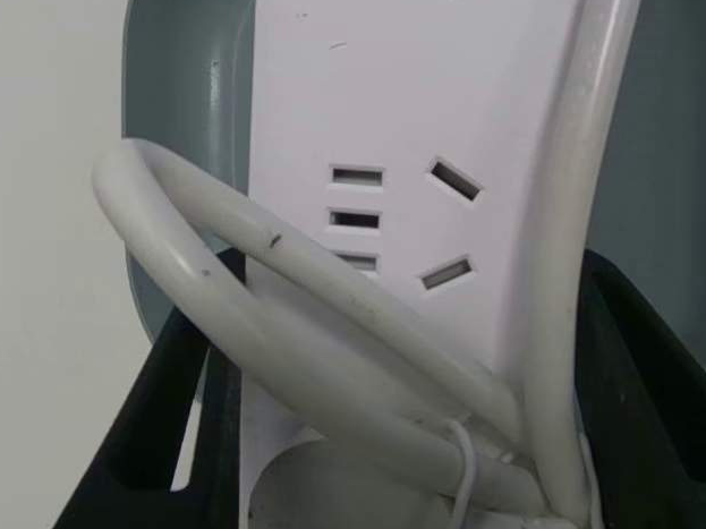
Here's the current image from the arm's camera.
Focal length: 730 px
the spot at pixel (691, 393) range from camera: 3.9in
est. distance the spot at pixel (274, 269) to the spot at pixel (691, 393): 2.4in
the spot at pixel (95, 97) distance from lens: 8.7in
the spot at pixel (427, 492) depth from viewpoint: 4.3in
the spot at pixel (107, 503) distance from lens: 3.3in
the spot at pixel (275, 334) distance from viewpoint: 4.1in
